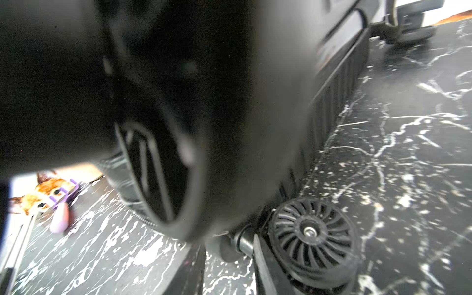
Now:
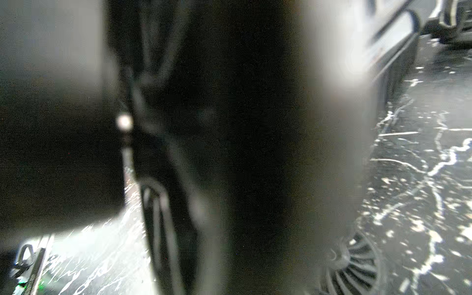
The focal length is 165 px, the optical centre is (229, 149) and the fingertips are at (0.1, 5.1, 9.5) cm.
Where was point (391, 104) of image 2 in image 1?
[347, 99]
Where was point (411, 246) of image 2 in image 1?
[361, 218]
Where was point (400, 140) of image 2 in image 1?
[354, 129]
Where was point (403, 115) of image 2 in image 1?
[357, 107]
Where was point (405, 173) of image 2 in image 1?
[357, 157]
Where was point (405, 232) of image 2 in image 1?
[356, 206]
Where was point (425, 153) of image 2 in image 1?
[372, 138]
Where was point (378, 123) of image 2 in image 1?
[337, 116]
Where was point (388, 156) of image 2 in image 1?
[344, 144]
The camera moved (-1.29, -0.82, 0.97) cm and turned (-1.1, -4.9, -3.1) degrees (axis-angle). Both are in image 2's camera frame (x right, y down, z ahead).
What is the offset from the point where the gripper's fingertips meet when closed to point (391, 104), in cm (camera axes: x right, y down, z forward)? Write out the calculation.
Same point in image 1: (347, 99)
Lens distortion: small
Corrected for the turn = (347, 99) rotated by (1.1, 4.9, 3.1) degrees = (373, 99)
Shift in x = 373 − 391 = -18 px
Pixels from centre = 373 − 229 = 144 px
Depth = (focal length × move right − pixels from centre × move ahead) ÷ shift = (165 × (-1.29) − 144 × 0.97) ÷ (-18) = (-212.85 − 139.68) ÷ (-18) = -352.53 ÷ (-18) = 19.6 cm
Right of the camera ≈ 19.3 cm
Down from the camera ≈ -5.0 cm
Offset = (right, down, depth) − fingertips = (19.3, -5.0, 19.6) − (0.1, 5.1, 9.5) = (19.2, -10.1, 10.1) cm
Between the fingers? no
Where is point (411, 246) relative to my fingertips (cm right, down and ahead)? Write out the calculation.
Same point in image 1: (361, 218)
Lens distortion: small
Corrected for the turn = (361, 218) rotated by (1.1, 4.9, 3.1) degrees = (380, 227)
Shift in x = 380 − 411 = -31 px
Pixels from centre = 380 − 229 = 151 px
Depth = (focal length × move right − pixels from centre × move ahead) ÷ shift = (165 × (-1.29) − 151 × 0.97) ÷ (-31) = (-212.85 − 146.47) ÷ (-31) = -359.32 ÷ (-31) = 11.6 cm
Right of the camera ≈ 12.9 cm
Down from the camera ≈ 6.4 cm
Offset = (right, down, depth) − fingertips = (12.9, 6.4, 11.6) − (0.1, 5.1, 9.5) = (12.8, 1.3, 2.1) cm
Between the fingers? no
